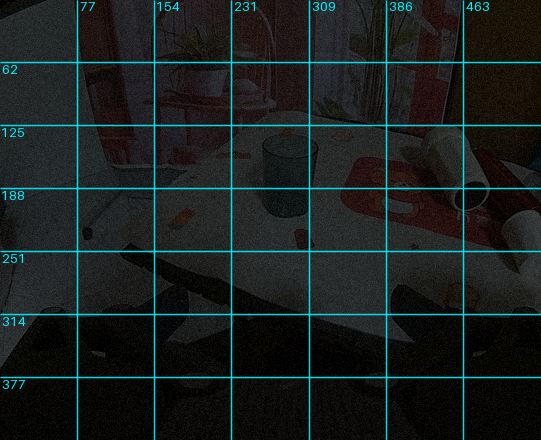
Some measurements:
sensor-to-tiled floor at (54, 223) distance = 1.20 meters
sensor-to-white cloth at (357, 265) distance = 0.34 meters
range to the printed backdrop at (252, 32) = 0.76 meters
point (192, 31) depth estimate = 0.78 meters
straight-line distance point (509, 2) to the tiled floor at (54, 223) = 1.79 meters
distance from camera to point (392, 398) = 0.05 meters
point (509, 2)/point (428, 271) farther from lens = point (509, 2)
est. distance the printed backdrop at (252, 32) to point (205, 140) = 0.39 meters
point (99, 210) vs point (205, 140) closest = point (205, 140)
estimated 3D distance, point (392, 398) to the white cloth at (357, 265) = 0.30 meters
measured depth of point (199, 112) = 0.95 meters
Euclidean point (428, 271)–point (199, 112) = 0.84 meters
